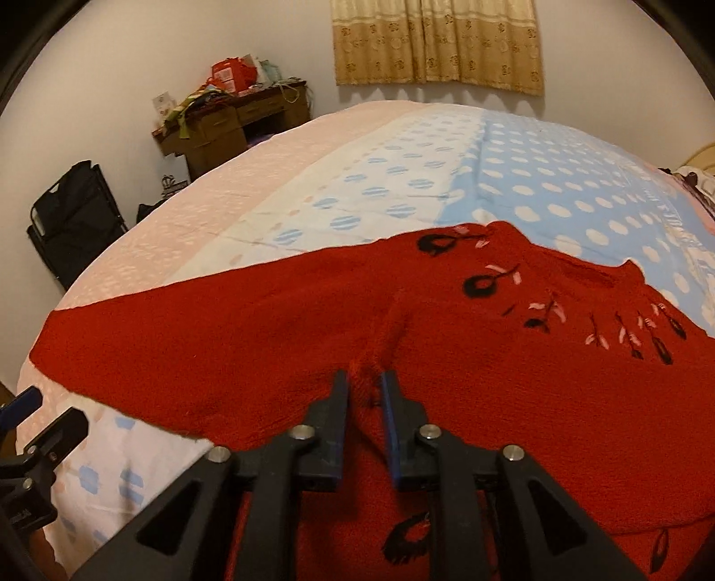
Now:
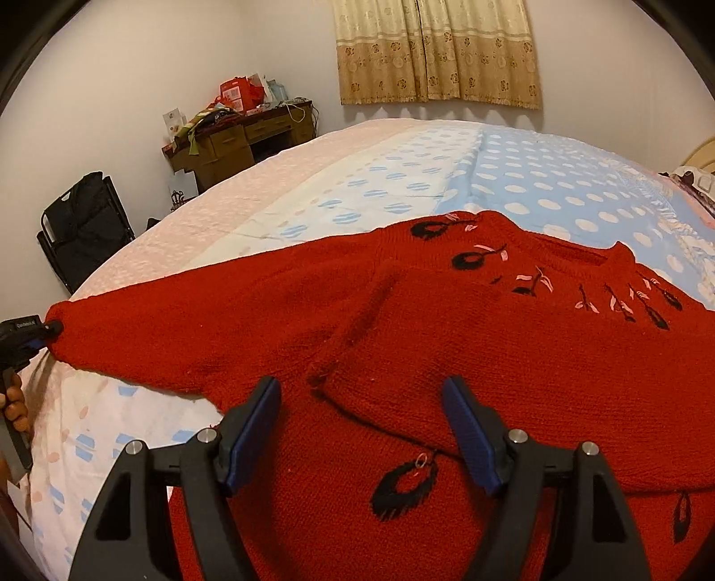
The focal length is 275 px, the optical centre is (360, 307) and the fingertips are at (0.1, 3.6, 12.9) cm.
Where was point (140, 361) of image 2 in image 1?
[134, 391]
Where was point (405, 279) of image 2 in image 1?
[420, 317]
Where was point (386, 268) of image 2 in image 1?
[400, 304]
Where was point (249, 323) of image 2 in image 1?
[246, 357]
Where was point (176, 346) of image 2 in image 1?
[170, 377]
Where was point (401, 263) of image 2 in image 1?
[414, 295]
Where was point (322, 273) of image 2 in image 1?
[322, 297]
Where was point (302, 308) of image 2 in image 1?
[302, 342]
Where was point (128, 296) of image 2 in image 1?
[115, 309]
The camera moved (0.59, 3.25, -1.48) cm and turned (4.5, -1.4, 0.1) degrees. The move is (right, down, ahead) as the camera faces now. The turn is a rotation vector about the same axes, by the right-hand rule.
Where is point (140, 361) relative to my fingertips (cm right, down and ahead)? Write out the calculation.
Same point in image 1: (134, 391)
Lens distortion: too large to triangulate
Depth by eye ~ 14.8 cm
Right of the camera ~ -15.9 cm
Down from the camera ~ 3.9 cm
From the fingertips = (right, down, depth) - fingertips = (-15.9, 3.9, 14.8) - (0.1, 3.6, 12.9) = (-16.0, 0.3, 1.9) cm
Is that point where the fingertips would close? no
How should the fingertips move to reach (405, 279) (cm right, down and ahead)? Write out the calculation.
Same point in image 1: (420, 317)
Lens distortion: small
Without the rotation = (420, 317) rotated by (-4.5, 1.4, -0.1) degrees = (427, 339)
Parallax in y = 339 - 279 = 60 px
Pixels from centre = 339 - 307 = 32 px
Depth = (focal length * move down - pixels from centre * move ahead) / parallax = (275 * 3.25 - 32 * (-1.48)) / 60 = (893.75 - (-47.36)) / 60 = 941.11 / 60 = 15.7 cm
Right of the camera = (x - centre x) * depth / focal length = (405 - 360) * 15.7 / 275 = 2.6 cm
Down from the camera = (y - centre y) * depth / focal length = (279 - 307) * 15.7 / 275 = -1.6 cm
From the fingertips = (right, down, depth) - fingertips = (2.6, -1.6, 15.7) - (0.1, 3.6, 12.9) = (2.5, -5.2, 2.8) cm
Is that point where the fingertips would close? no
